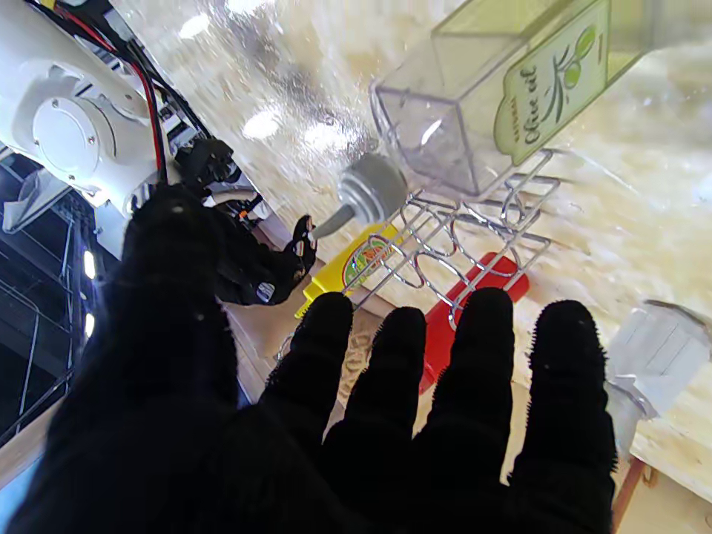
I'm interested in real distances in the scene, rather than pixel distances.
How far is the spot at pixel (410,156) to the spot at pixel (56,125)? Roughly is fine. 347 millimetres.
How far is the spot at pixel (61,254) to the spot at pixel (265,272)? Roughly is fine. 4370 millimetres.
How far is the spot at pixel (22,391) to the spot at pixel (656,156)? Roughly is fine. 4080 millimetres.
which one is more distant the spot at pixel (656,156) or the spot at pixel (61,254) The spot at pixel (61,254).
Is the camera closer to the spot at pixel (65,251) than to the spot at pixel (56,125)? Reply YES or NO. NO.
